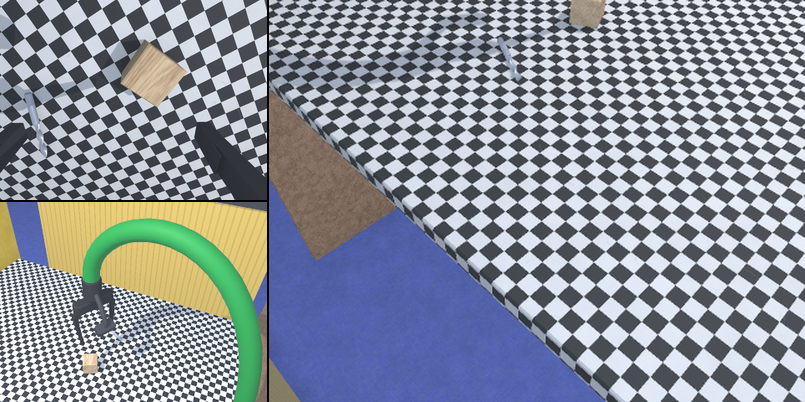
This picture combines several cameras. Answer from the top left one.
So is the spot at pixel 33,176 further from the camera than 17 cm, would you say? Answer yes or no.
Yes
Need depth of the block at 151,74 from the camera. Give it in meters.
0.172 m
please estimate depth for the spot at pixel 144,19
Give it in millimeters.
194 mm
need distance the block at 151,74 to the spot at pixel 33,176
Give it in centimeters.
26.2 cm
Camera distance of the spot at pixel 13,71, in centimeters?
21.4 cm
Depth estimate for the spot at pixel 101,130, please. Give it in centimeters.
25.2 cm
